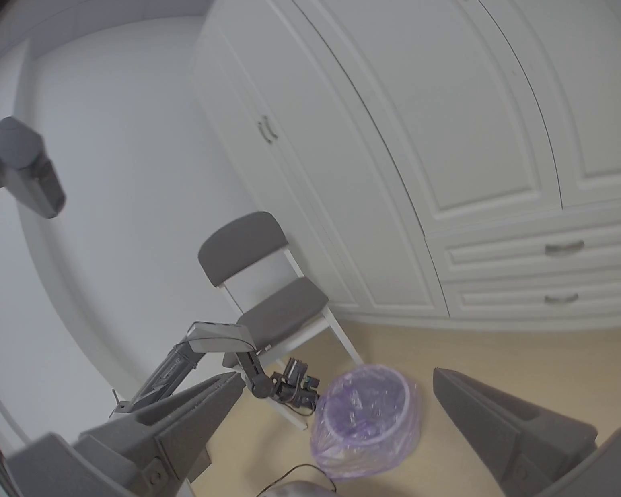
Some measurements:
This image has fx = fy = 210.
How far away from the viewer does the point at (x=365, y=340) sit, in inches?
approximately 37.2 inches
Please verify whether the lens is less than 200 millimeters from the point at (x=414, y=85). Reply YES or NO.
NO
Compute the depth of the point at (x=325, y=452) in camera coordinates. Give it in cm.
approximately 34.5 centimeters
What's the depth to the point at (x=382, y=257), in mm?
approximately 759 millimeters
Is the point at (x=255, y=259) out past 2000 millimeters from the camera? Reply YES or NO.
NO
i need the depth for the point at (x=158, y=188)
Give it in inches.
approximately 39.5 inches
